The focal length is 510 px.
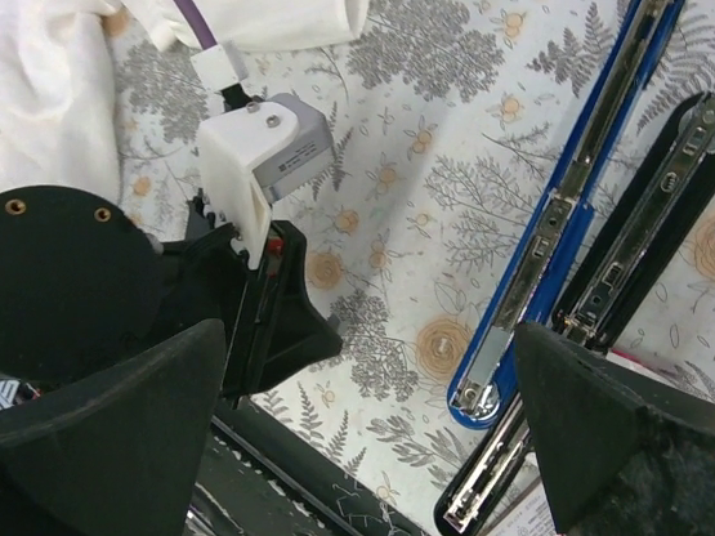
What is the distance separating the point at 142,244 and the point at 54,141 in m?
0.397

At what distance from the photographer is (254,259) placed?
0.231 meters

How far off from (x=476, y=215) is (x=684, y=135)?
12.2 cm

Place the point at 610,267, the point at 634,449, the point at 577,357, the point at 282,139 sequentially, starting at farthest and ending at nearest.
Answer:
the point at 610,267, the point at 282,139, the point at 577,357, the point at 634,449

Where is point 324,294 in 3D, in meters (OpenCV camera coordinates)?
(-0.024, 0.019, 0.370)

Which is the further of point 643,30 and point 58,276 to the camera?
point 643,30

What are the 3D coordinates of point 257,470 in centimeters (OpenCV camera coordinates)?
(-7.5, 15.1, 37.6)

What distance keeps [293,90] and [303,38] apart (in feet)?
0.133

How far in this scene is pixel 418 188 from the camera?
0.348 metres

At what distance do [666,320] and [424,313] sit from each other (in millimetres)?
141

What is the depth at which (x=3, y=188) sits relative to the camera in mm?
543

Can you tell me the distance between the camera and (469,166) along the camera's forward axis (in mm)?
334

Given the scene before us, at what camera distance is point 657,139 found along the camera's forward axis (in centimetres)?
28.0

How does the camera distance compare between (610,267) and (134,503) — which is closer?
(134,503)

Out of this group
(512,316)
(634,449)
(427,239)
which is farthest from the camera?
(427,239)

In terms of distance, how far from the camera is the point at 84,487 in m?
0.078

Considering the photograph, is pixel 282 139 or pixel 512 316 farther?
pixel 512 316

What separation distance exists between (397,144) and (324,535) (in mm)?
277

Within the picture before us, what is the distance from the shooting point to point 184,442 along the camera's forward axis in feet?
0.392

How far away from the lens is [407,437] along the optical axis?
0.329m

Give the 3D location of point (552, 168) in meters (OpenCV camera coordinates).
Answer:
(0.121, -0.062, 0.309)

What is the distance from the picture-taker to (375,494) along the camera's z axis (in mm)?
333

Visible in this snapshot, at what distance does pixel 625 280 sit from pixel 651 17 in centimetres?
14.5
